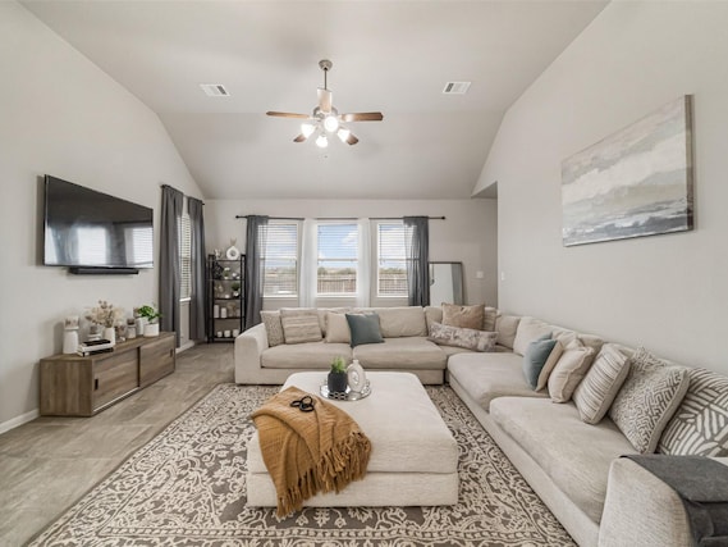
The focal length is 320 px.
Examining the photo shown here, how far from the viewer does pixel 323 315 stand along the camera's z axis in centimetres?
416

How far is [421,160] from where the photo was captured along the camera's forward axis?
520 centimetres

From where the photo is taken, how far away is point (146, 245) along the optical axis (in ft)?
14.0

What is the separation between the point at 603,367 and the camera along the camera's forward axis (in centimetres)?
182

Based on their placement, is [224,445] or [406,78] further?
[406,78]

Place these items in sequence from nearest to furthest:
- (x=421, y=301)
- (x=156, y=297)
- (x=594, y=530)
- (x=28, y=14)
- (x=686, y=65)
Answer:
(x=594, y=530)
(x=686, y=65)
(x=28, y=14)
(x=156, y=297)
(x=421, y=301)

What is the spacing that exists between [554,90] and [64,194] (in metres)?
4.81

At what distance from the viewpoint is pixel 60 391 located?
2.87 meters

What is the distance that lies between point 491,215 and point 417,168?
1.84 meters

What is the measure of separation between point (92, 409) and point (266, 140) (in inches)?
153

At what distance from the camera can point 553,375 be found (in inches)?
84.9

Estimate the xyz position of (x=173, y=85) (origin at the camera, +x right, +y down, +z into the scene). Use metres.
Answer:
(-2.18, -2.17, 3.76)

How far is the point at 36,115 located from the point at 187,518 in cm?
343

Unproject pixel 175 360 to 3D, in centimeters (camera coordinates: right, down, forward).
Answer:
(-250, 117, 437)

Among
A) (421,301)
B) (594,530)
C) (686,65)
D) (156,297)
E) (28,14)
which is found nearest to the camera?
(594,530)

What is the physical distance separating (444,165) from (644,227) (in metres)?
3.59

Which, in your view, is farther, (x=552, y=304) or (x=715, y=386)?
(x=552, y=304)

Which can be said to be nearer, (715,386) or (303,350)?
(715,386)

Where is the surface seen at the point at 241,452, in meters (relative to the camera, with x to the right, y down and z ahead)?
(-0.85, 1.26, 2.27)

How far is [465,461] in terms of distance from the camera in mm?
2105

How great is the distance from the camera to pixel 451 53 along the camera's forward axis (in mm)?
2998

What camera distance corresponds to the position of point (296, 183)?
5759mm

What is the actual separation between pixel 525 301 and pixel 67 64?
5.33 meters
